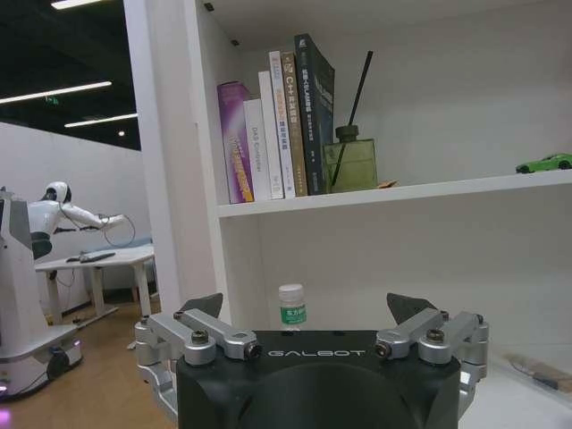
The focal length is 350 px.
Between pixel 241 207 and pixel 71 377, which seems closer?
pixel 241 207

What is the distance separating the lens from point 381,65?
714 mm

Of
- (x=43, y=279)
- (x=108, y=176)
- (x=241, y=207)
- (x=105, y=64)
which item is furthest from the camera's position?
(x=105, y=64)

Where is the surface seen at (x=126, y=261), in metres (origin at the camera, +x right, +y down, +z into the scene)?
(-1.354, 0.356, 2.961)

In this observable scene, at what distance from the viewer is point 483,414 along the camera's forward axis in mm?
516

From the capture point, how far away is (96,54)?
5.09 metres

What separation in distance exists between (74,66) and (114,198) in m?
2.80

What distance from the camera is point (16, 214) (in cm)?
228.1

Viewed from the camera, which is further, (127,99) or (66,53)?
(127,99)

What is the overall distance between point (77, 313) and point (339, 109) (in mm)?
4240

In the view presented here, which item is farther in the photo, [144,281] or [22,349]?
[144,281]

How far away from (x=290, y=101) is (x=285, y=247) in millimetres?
327

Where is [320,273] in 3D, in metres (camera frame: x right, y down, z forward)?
(0.073, 0.119, 0.767)

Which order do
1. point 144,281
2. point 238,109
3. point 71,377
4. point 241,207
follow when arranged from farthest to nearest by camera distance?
point 144,281
point 71,377
point 238,109
point 241,207

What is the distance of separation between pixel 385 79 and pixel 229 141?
0.36 meters

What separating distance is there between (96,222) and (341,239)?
98.53 inches

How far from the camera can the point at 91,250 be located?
4178 mm

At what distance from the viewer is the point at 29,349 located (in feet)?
7.34

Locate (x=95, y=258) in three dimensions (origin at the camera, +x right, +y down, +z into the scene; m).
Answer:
(-1.774, 0.365, 3.239)

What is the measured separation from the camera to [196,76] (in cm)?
53.3

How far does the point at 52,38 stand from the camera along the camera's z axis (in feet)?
15.07

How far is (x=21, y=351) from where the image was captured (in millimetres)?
2214

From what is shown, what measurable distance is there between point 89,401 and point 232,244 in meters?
2.13
